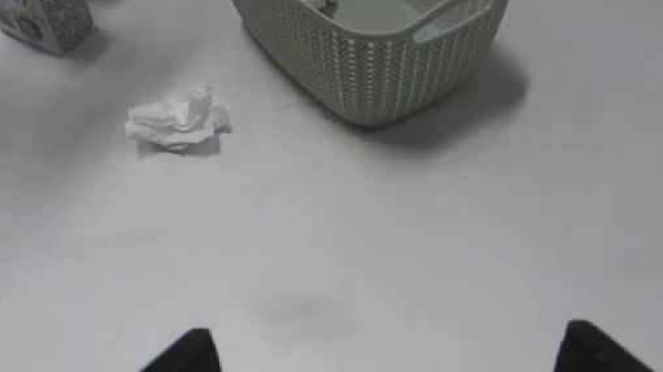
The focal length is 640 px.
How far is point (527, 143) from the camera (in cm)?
44.2
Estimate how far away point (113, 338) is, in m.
0.347
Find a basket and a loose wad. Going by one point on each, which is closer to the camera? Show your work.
Basket: at (369, 69), depth ≈ 38.5 cm
Loose wad: at (175, 116), depth ≈ 42.8 cm
Depths: 38.5 < 42.8
Closer to the camera: basket
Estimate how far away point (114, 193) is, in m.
0.405
